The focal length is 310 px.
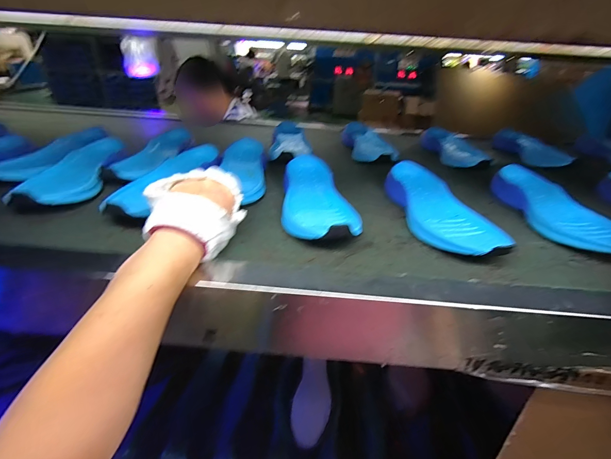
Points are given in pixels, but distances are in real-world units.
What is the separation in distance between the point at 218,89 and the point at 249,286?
1.15 meters

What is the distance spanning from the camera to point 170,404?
26.06 inches

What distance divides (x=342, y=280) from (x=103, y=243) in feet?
0.95

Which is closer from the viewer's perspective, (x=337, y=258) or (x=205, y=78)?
(x=337, y=258)

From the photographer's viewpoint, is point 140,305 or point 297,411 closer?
point 140,305

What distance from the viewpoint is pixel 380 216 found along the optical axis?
0.47 meters

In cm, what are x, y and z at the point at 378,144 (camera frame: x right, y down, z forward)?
(16.8, -19.7, 69.4)

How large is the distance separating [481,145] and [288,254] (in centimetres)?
73.1

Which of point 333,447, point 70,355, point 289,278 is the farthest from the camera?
point 333,447

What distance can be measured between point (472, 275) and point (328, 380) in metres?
0.43

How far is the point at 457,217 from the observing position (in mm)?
434

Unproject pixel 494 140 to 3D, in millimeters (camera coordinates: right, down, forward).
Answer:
(528, -249, 834)

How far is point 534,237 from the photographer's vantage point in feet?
1.39

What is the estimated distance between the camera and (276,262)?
0.36 m

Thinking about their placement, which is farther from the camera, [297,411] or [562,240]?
[297,411]

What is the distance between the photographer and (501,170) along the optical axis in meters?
0.55

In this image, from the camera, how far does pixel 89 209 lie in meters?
0.44

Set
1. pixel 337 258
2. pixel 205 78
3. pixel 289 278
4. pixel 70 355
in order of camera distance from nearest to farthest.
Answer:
1. pixel 70 355
2. pixel 289 278
3. pixel 337 258
4. pixel 205 78

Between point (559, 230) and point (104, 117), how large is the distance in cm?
114.8

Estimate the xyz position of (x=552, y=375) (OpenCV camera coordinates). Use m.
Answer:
(0.270, 0.158, 0.335)

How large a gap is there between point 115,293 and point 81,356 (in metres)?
0.05

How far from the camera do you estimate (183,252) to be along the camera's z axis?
0.996 ft

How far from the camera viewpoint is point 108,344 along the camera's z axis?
0.25 metres
